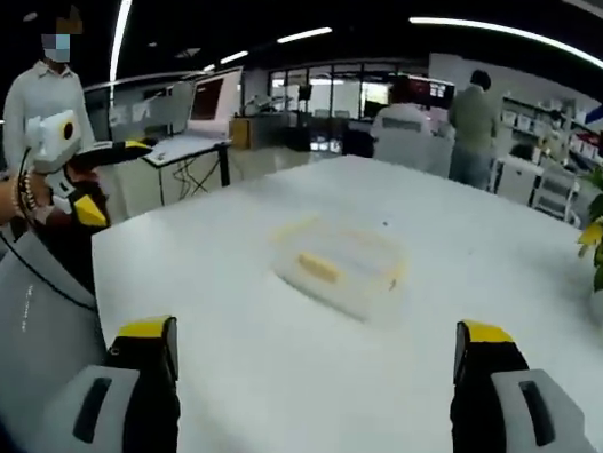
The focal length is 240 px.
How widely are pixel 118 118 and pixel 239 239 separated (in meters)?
6.187

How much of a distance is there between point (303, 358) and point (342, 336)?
0.059 metres

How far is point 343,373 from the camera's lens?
0.236m

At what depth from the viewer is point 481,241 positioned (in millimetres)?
469

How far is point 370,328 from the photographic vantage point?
0.292 meters

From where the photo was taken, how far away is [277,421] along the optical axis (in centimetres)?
18.4

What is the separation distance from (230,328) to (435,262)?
1.239 feet

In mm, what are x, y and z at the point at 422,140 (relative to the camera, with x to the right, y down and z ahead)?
(728, -517, 1262)

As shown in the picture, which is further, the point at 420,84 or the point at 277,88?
the point at 277,88

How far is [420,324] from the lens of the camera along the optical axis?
290 millimetres

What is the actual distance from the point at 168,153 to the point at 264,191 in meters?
0.333

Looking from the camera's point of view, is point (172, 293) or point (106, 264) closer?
point (172, 293)

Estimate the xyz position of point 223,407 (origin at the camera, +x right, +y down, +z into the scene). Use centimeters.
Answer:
(-8.3, 19.1, 19.2)

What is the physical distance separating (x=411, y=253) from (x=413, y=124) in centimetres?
201.2

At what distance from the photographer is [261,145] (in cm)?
511.5

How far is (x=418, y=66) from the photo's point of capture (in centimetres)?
425.8

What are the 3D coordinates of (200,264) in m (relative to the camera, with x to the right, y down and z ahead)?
(-0.183, 0.070, 0.410)

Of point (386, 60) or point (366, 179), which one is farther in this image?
point (386, 60)

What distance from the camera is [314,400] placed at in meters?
0.206

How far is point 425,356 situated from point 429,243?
0.293 metres

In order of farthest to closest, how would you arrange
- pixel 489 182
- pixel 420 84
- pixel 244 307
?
pixel 420 84, pixel 489 182, pixel 244 307

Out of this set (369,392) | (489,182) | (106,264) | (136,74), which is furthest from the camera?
(136,74)

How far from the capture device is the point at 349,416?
186 mm
